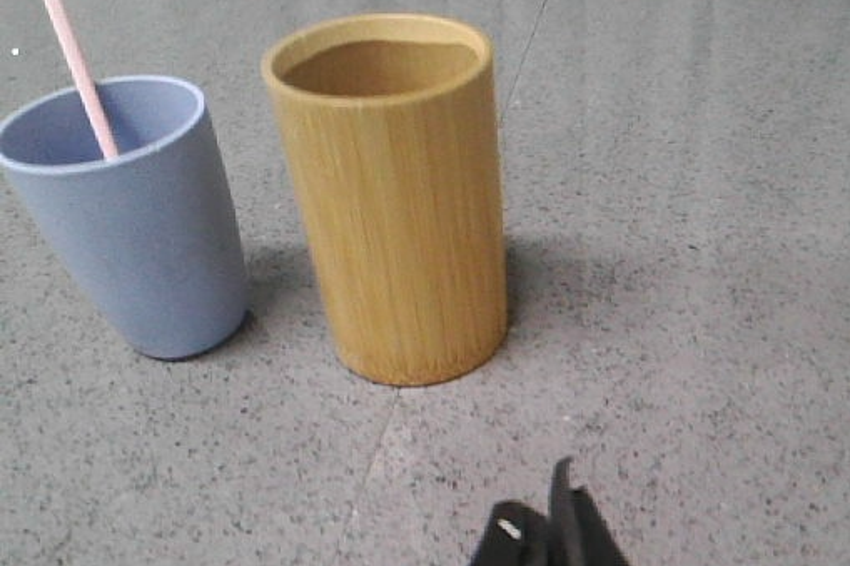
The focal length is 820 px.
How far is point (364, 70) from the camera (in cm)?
33.3
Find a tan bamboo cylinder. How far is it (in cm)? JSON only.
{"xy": [431, 246], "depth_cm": 30.6}
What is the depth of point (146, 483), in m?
0.32
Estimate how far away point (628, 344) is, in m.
0.36
